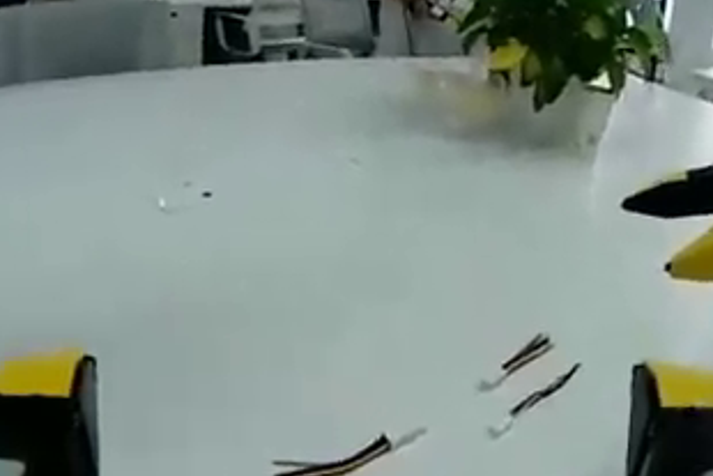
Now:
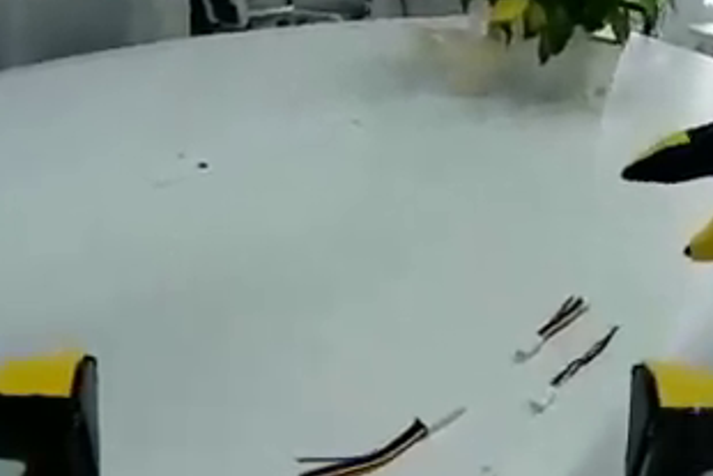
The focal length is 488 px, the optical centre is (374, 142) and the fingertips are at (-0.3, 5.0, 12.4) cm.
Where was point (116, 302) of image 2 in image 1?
[116, 313]
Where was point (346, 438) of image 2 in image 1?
[318, 446]
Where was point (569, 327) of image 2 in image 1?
[533, 363]
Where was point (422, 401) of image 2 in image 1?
[389, 418]
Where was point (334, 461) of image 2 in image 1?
[306, 465]
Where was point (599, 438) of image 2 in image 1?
[552, 463]
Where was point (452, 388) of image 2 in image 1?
[418, 409]
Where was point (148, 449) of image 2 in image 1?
[143, 451]
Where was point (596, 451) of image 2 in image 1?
[549, 475]
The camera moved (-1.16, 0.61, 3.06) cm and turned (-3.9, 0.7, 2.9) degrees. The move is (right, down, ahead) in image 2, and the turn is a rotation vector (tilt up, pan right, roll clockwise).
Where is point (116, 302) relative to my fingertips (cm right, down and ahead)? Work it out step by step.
In image 1: (116, 313)
Lens distortion: too large to triangulate
Depth ≈ 27.8 cm
Right of the camera ≈ -17.1 cm
Down from the camera ≈ 10.6 cm
Offset = (right, down, depth) − fingertips = (-17.1, 10.6, 27.8) − (-0.3, 5.0, 12.4) = (-16.8, 5.6, 15.4) cm
Would closing now pinch that exact spot? no
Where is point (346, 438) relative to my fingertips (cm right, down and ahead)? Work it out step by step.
In image 1: (318, 446)
Lens distortion: too large to triangulate
Depth ≈ 21.1 cm
Right of the camera ≈ -1.4 cm
Down from the camera ≈ 14.7 cm
Offset = (right, down, depth) − fingertips = (-1.4, 14.7, 21.1) − (-0.3, 5.0, 12.4) = (-1.1, 9.7, 8.7) cm
Would closing now pinch that exact spot? no
